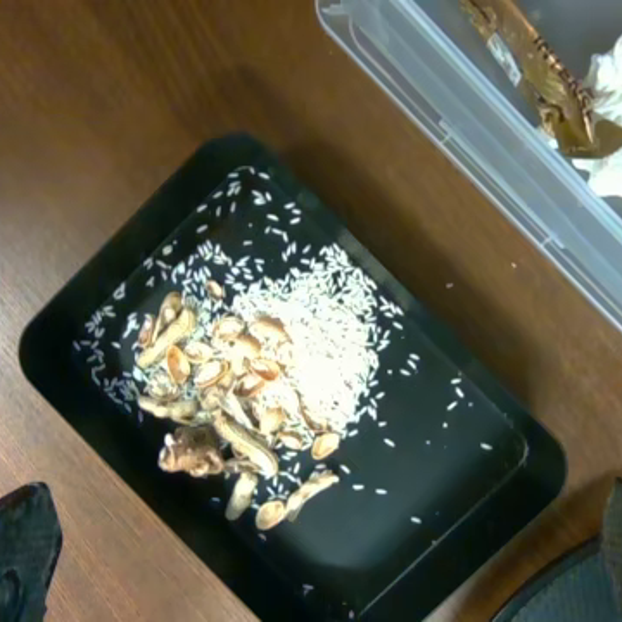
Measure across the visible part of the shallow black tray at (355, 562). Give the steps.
True size ≈ 27.2 cm
Edge pixels: (116, 233), (460, 583)
Size in the image = √((460 - 116)² + (583 - 233)²) = 491 px
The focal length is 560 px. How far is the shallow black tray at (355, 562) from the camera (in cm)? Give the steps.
Distance = focal length · true size / size in the image = 560 · 27.2 / 491 = 31.0 cm
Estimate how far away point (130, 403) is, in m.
0.35
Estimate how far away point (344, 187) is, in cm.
34.1
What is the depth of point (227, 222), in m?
0.34
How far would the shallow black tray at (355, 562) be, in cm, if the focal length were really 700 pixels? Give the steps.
Distance = focal length · true size / size in the image = 700 · 27.2 / 491 = 38.8 cm
